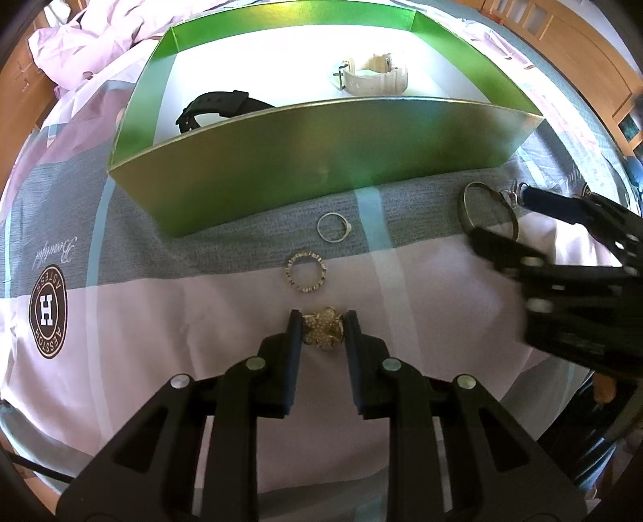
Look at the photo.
Q: please estimate depth for the gold flower-shaped brooch located at (x=323, y=332)
Reply in plain English.
A: It's 11.9 centimeters away.
Q: How far does the camera sit from the green box located at (x=321, y=160)? Reply in plain English.
A: It's 11.3 centimeters away.
Q: Give the depth of the black watch located at (x=219, y=107) relative to the camera. Reply in plain English.
A: Estimated at 11.4 centimeters.
Q: Please determine how far apart the black watch located at (x=219, y=107) and the gold flower-shaped brooch located at (x=323, y=332) are. Reply in plain English.
A: 13.7 centimeters
Q: What's the distance from my viewpoint to the surface at (x=406, y=181)? Reply in plain English.
A: About 15.5 centimeters from the camera.
Q: How far back from the lens is the surface at (x=289, y=159)? Reply in plain English.
A: Estimated at 10.5 centimeters.
Q: Estimate the distance between the camera and the surface at (x=373, y=247). Reply in plain English.
A: That's 14.0 centimeters.
Q: So how far is the surface at (x=406, y=181) from the green box located at (x=321, y=160)? Reply in plain English.
A: That's roughly 7.2 centimeters.
